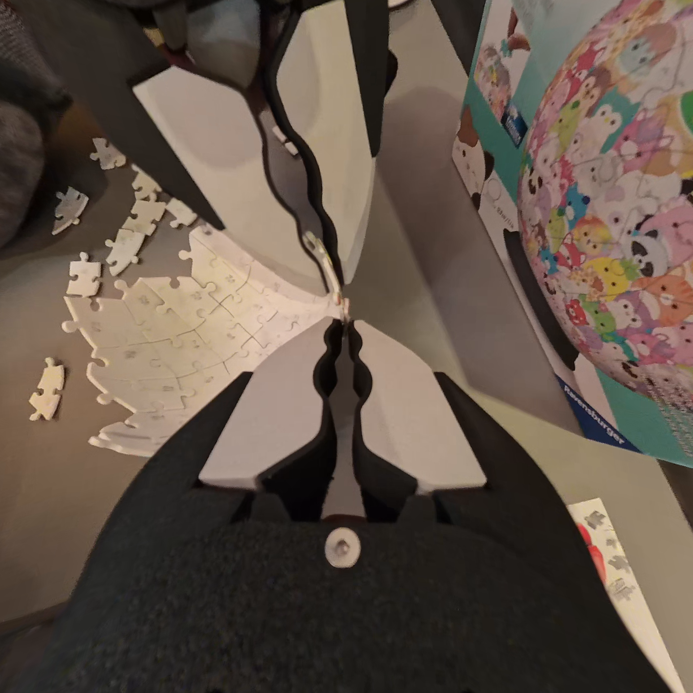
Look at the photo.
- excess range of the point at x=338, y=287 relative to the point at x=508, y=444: 5.9 cm
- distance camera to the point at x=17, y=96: 17.6 cm
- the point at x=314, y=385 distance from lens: 8.9 cm
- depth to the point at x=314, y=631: 4.1 cm
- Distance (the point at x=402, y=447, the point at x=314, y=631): 3.8 cm
